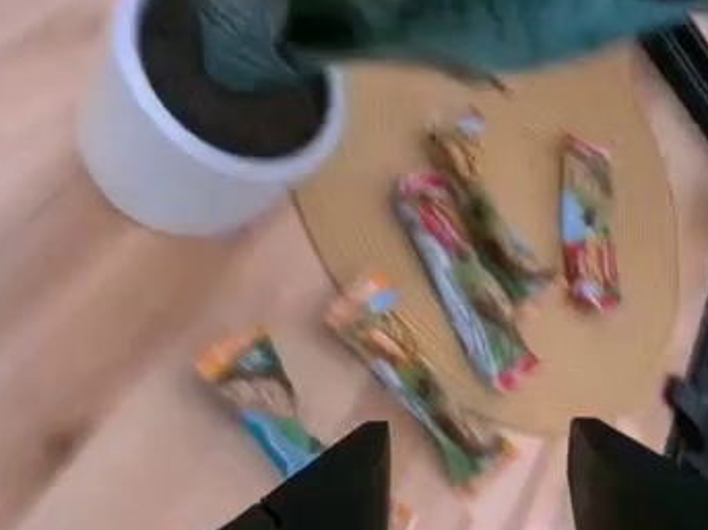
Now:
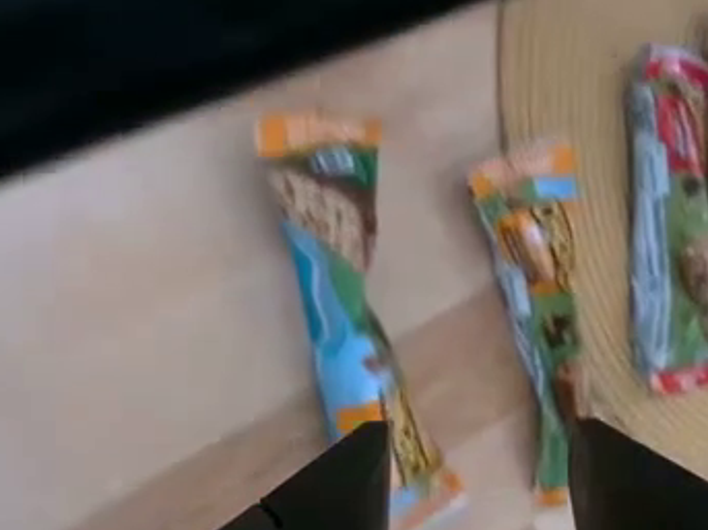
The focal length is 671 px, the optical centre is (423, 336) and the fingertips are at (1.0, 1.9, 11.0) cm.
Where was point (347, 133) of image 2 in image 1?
[248, 337]
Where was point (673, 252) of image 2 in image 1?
[470, 298]
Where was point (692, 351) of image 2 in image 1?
[511, 354]
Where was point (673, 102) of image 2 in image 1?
[427, 206]
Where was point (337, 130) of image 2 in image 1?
[242, 340]
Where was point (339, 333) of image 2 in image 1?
[298, 459]
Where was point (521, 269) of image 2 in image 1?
[383, 358]
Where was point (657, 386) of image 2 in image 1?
[500, 386]
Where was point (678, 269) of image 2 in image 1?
[477, 308]
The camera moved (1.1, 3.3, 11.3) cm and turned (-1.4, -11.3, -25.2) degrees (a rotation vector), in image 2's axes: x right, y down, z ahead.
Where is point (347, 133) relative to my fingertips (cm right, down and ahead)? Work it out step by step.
Match in image 1: (248, 337)
Lens distortion: small
Corrected for the turn = (248, 337) rotated by (1.4, 11.3, 25.2) degrees = (399, 277)
Disparity in y = 277 - 133 = 144 px
Pixels from centre = 277 - 336 = -59 px
Depth = (focal length * move down - pixels from centre * move ahead) / disparity = (671 * 3.3 - (-59) * 11.3) / 144 = (2214.3 - (-666.7)) / 144 = 2881 / 144 = 20.0 cm
Right of the camera = (x - centre x) * depth / focal length = (347 - 423) * 20.0 / 671 = -2.3 cm
Down from the camera = (y - centre y) * depth / focal length = (133 - 336) * 20.0 / 671 = -6.1 cm
From the fingertips = (right, down, depth) - fingertips = (-2.3, -6.1, 20.0) - (1.0, 1.9, 11.0) = (-3.3, -8.0, 9.0) cm
Between the fingers? no
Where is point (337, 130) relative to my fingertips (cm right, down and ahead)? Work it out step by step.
Match in image 1: (242, 340)
Lens distortion: small
Corrected for the turn = (242, 340) rotated by (1.4, 11.3, 25.2) degrees = (393, 277)
Disparity in y = 277 - 130 = 147 px
Pixels from centre = 277 - 336 = -59 px
Depth = (focal length * move down - pixels from centre * move ahead) / disparity = (671 * 3.3 - (-59) * 11.3) / 147 = (2214.3 - (-666.7)) / 147 = 2881 / 147 = 19.6 cm
Right of the camera = (x - centre x) * depth / focal length = (337 - 423) * 19.6 / 671 = -2.5 cm
Down from the camera = (y - centre y) * depth / focal length = (130 - 336) * 19.6 / 671 = -6.0 cm
From the fingertips = (right, down, depth) - fingertips = (-2.5, -6.0, 19.6) - (1.0, 1.9, 11.0) = (-3.5, -7.9, 8.6) cm
Between the fingers? no
